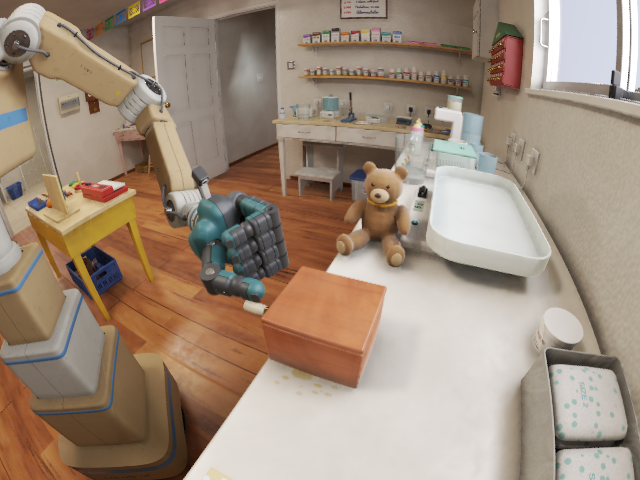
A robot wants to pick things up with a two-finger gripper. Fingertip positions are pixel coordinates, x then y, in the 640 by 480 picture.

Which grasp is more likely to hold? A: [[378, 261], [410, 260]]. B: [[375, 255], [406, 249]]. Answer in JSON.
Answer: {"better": "A", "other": "misses"}

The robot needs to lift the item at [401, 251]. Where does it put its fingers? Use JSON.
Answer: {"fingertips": [[381, 262], [409, 260]]}

